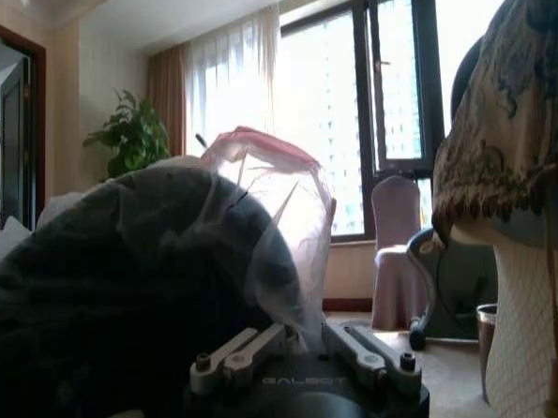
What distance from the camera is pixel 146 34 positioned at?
328.8 cm

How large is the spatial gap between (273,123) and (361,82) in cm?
91.0

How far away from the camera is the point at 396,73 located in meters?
2.836

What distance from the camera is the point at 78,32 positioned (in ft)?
9.531

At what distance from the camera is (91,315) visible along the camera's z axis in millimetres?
178

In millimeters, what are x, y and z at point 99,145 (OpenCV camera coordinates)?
(-1761, -464, 2995)

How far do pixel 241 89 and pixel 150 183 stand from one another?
10.633ft

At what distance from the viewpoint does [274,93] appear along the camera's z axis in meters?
3.105

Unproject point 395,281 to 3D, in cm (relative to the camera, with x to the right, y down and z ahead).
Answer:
(80.2, 37.8, 209.5)

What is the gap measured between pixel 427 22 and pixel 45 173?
12.115 feet

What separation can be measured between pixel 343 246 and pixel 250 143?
2.674 m

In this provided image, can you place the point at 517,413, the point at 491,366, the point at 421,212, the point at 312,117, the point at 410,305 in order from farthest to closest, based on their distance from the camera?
the point at 312,117 → the point at 421,212 → the point at 410,305 → the point at 491,366 → the point at 517,413

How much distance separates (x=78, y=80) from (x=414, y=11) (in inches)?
124.15

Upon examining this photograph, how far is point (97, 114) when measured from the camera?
118.84 inches

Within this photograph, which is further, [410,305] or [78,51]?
[78,51]

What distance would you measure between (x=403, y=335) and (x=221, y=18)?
9.275 feet

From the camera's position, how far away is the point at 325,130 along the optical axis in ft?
10.193

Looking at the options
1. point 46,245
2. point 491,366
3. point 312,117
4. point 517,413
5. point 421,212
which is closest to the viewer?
point 46,245

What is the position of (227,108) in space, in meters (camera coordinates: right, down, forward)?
(-0.564, -0.820, 3.347)

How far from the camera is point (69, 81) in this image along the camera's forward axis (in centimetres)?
290.4

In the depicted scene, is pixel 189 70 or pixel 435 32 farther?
pixel 189 70

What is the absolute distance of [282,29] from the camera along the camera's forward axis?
131.43 inches

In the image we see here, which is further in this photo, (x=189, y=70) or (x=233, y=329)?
(x=189, y=70)
